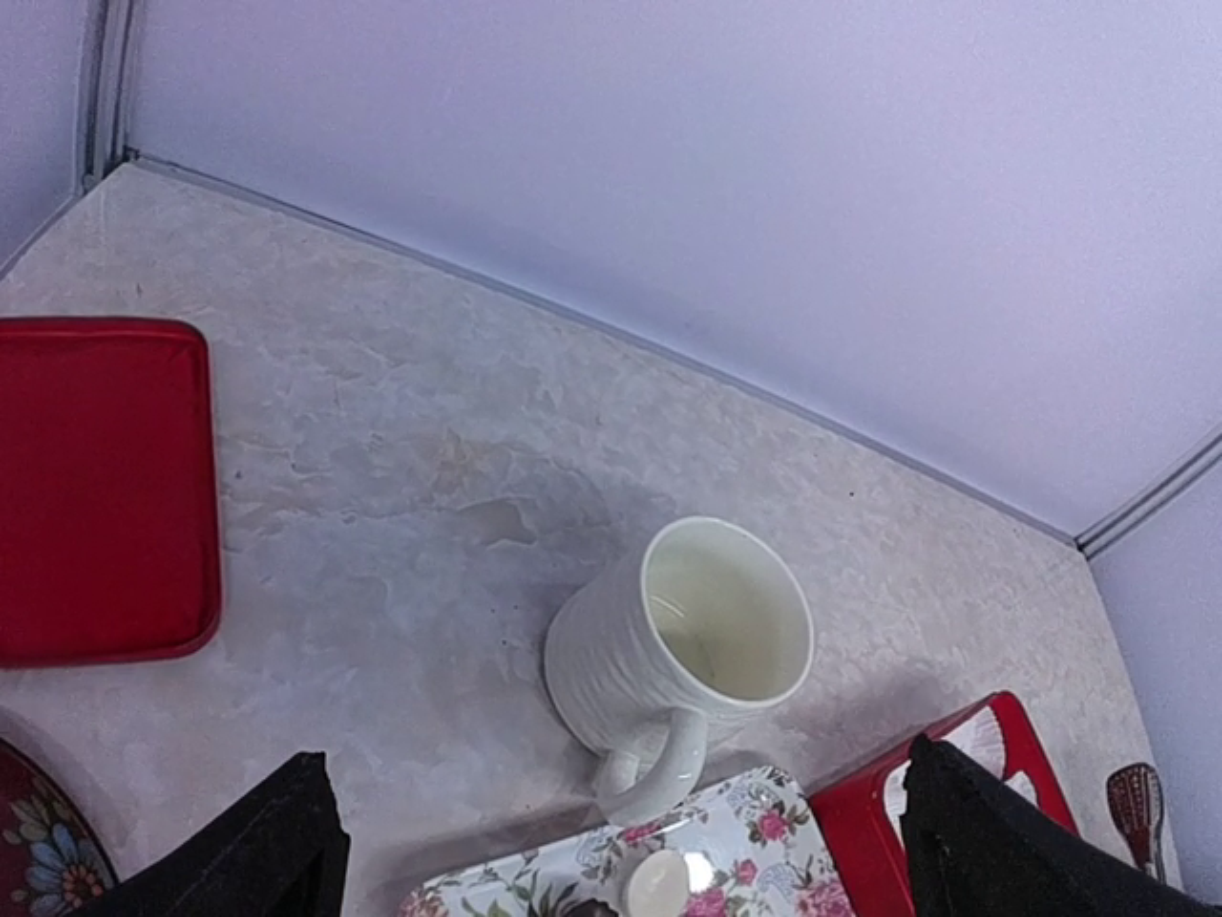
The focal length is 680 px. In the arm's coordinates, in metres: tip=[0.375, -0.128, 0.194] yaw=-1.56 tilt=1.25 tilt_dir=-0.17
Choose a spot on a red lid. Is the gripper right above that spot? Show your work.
Red lid: pixel (107, 472)
Where the gripper would land: (391, 884)
Offset right in the picture ≈ -0.166 m
Offset up in the picture ≈ 0.139 m
Picture right, in the arm's axes = (cos(yaw), sin(yaw)) = (cos(-1.56), sin(-1.56)) = (0.011, -1.000)
Picture up, in the arm's axes = (-sin(yaw), cos(yaw)) = (1.000, 0.011)
Move = offset right × picture right + offset up × picture up = -0.166 × (0.011, -1.000) + 0.139 × (1.000, 0.011) = (0.137, 0.168) m
New position = tip + move = (0.375, -0.128) + (0.137, 0.168) = (0.512, 0.040) m
Distance to move = √(0.137² + 0.168²) = 0.217 m
Lined up (within 0.02 m)? 0.217 ≥ 0.02, so no
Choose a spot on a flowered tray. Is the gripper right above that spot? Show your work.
Flowered tray: pixel (749, 839)
Where the gripper would land: (391, 884)
Offset right in the picture ≈ 0.171 m
Offset up in the picture ≈ 0.034 m
Picture right, in the arm's axes = (cos(yaw), sin(yaw)) = (cos(-1.56), sin(-1.56)) = (0.011, -1.000)
Picture up, in the arm's axes = (-sin(yaw), cos(yaw)) = (1.000, 0.011)
Move = offset right × picture right + offset up × picture up = 0.171 × (0.011, -1.000) + 0.034 × (1.000, 0.011) = (0.036, -0.171) m
New position = tip + move = (0.375, -0.128) + (0.036, -0.171) = (0.411, -0.299) m
Distance to move = √(0.036² + (-0.171)²) = 0.175 m
Lined up (within 0.02 m)? 0.175 ≥ 0.02, so no
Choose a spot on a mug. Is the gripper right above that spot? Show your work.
Mug: pixel (684, 688)
Where the gripper would land: (391, 884)
Offset right in the picture ≈ 0.085 m
Offset up in the picture ≈ 0.074 m
Picture right, in the arm's axes = (cos(yaw), sin(yaw)) = (cos(-1.56), sin(-1.56)) = (0.011, -1.000)
Picture up, in the arm's axes = (-sin(yaw), cos(yaw)) = (1.000, 0.011)
Move = offset right × picture right + offset up × picture up = 0.085 × (0.011, -1.000) + 0.074 × (1.000, 0.011) = (0.075, -0.084) m
New position = tip + move = (0.375, -0.128) + (0.075, -0.084) = (0.450, -0.212) m
Distance to move = √(0.075² + (-0.084)²) = 0.113 m
Lined up (within 0.02 m)? 0.113 ≥ 0.02, so no
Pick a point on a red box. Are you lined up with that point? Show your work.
Red box: pixel (867, 851)
Where the gripper would land: (391, 884)
Offset right in the picture ≈ 0.214 m
Offset up in the picture ≈ 0.019 m
Picture right, in the arm's axes = (cos(yaw), sin(yaw)) = (cos(-1.56), sin(-1.56)) = (0.011, -1.000)
Picture up, in the arm's axes = (-sin(yaw), cos(yaw)) = (1.000, 0.011)
Move = offset right × picture right + offset up × picture up = 0.214 × (0.011, -1.000) + 0.019 × (1.000, 0.011) = (0.021, -0.214) m
New position = tip + move = (0.375, -0.128) + (0.021, -0.214) = (0.396, -0.342) m
Distance to move = √(0.021² + (-0.214)²) = 0.215 m
Lined up (within 0.02 m)? 0.215 ≥ 0.02, so no
